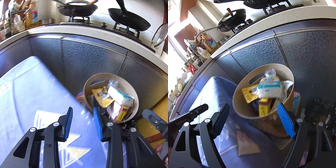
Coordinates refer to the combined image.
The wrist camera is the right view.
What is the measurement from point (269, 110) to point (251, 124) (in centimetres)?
6.8

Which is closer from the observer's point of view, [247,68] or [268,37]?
[268,37]

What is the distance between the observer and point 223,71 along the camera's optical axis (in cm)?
90.1

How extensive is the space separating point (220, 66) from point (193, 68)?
0.540 meters

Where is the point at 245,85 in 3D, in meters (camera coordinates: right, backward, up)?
(-0.027, -0.324, -0.006)

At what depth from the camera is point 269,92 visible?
19.0cm

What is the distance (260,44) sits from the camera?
1.106 ft

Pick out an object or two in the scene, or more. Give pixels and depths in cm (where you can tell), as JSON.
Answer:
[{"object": "clear plastic bottle", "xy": [270, 73]}, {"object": "yellow-and-brown box", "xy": [263, 107], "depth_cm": 19.3}, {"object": "round beige bin", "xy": [239, 109], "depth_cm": 24.5}, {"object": "white-and-blue carton", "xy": [268, 89], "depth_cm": 19.1}, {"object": "black crumpled bag", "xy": [322, 116]}, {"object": "yellow wrapper", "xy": [248, 94], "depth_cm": 27.9}]

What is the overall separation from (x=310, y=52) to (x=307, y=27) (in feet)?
0.318

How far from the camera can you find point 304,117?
44.2 centimetres

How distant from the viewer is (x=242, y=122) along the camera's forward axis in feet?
0.650

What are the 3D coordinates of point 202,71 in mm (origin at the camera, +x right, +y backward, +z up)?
(-534, -741, 132)

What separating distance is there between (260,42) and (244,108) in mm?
290

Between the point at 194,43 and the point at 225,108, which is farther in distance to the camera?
the point at 194,43

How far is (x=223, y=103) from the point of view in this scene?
9.72 inches

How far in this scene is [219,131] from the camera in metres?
0.070

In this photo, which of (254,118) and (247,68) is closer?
(254,118)

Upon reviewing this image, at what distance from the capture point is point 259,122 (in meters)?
0.204
